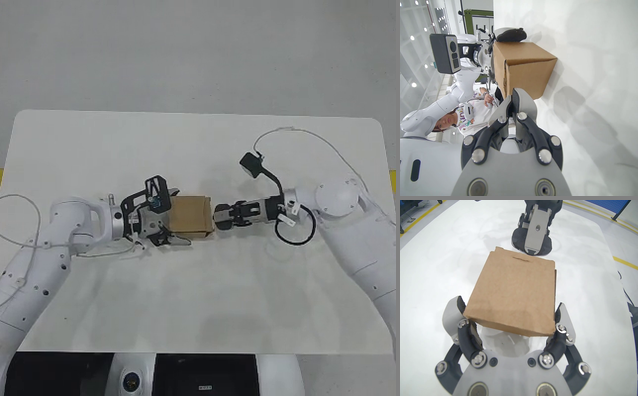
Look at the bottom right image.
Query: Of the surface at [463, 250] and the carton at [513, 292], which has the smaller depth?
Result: the carton at [513, 292]
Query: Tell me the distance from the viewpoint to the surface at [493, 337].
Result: 14.0 centimeters
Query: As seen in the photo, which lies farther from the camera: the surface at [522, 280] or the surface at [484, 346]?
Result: the surface at [484, 346]
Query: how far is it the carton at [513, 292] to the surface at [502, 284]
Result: 1.5 centimeters
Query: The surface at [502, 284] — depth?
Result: 9.3 centimeters
